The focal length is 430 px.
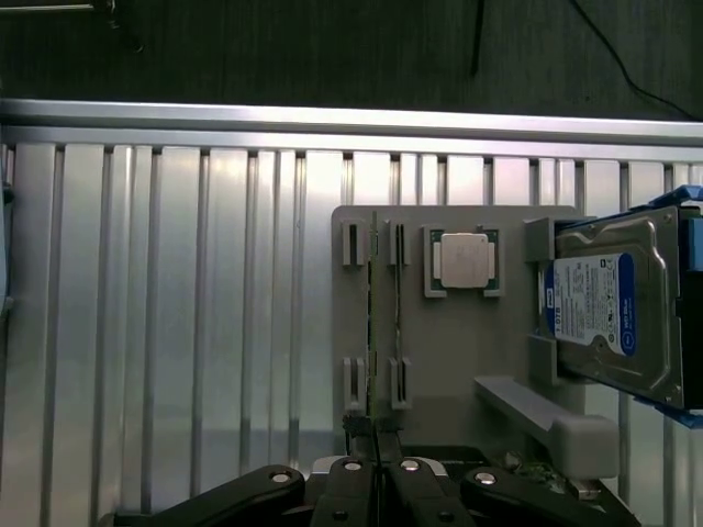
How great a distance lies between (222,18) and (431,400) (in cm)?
126.7

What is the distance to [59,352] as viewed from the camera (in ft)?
1.135

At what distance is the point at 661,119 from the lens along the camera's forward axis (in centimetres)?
126.7

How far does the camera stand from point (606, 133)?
1.205ft

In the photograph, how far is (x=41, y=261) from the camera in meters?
0.348

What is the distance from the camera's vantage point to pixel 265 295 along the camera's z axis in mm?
354

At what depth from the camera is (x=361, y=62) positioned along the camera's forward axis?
122.0 cm

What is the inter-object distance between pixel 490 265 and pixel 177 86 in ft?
3.801

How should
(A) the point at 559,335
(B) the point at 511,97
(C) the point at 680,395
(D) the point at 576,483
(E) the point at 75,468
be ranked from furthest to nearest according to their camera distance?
(B) the point at 511,97, (E) the point at 75,468, (A) the point at 559,335, (D) the point at 576,483, (C) the point at 680,395

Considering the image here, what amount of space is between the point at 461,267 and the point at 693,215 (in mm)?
155

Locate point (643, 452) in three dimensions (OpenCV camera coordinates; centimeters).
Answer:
(24.8, 15.7, 36.3)

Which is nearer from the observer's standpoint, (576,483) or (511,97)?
(576,483)

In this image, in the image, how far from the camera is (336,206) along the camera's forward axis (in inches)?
14.04

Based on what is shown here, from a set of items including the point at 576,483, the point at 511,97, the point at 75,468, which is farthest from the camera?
the point at 511,97

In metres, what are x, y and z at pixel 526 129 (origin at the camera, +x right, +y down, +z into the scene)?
(0.150, -0.119, 0.366)

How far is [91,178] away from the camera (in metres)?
0.352

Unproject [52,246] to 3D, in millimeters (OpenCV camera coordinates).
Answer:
(-244, -18, 350)

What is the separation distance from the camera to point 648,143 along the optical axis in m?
0.375

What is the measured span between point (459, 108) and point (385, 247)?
1.021 meters

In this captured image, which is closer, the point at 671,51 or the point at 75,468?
the point at 75,468

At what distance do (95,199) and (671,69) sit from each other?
1.586m

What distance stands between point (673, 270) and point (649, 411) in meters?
0.219

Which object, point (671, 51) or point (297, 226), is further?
point (671, 51)
